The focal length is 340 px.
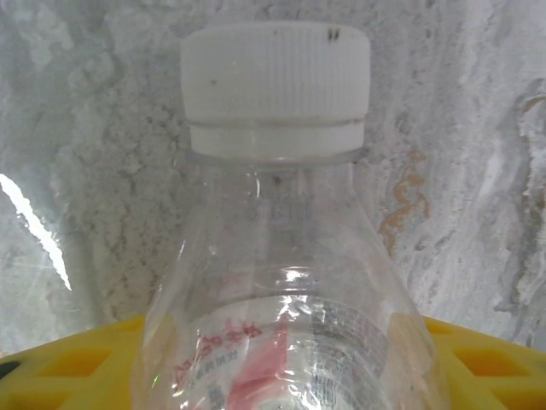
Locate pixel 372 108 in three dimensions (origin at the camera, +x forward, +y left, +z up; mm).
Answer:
(104, -30, 30)

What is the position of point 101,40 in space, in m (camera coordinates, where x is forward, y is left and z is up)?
(0.077, 0.041, 0.038)

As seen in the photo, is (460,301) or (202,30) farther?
(460,301)

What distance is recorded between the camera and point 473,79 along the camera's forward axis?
0.370ft

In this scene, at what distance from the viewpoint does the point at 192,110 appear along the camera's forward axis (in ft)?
0.27

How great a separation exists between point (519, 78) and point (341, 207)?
0.08m

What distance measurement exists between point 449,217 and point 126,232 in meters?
0.11

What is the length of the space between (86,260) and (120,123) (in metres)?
0.04

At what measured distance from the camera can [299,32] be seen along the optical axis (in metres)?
0.07

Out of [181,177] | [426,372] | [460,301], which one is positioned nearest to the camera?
[426,372]

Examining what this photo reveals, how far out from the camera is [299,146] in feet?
0.27

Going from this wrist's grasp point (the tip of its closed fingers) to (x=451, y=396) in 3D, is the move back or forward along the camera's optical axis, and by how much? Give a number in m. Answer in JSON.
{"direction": "back", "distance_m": 0.032}

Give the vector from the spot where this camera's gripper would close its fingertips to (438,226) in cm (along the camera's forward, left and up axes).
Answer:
(3.4, -6.0, 2.7)

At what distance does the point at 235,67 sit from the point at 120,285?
6.7cm

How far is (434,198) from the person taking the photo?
0.12 meters

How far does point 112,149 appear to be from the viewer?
8.4 cm

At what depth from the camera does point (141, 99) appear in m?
0.08

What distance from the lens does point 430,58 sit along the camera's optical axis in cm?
10.5

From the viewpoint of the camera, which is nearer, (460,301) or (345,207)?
(345,207)

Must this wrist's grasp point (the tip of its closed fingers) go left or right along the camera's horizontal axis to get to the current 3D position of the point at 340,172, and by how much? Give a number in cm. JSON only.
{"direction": "right", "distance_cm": 1.8}

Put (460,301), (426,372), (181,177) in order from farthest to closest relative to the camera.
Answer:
(460,301) > (181,177) > (426,372)

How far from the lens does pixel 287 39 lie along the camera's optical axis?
0.07 meters

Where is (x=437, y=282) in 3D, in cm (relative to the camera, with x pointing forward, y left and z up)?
(13.6, -6.5, -3.1)

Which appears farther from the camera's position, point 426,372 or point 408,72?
point 408,72

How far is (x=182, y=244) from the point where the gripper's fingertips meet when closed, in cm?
3.7

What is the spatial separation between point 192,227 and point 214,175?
17mm

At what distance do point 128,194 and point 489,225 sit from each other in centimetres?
13.6
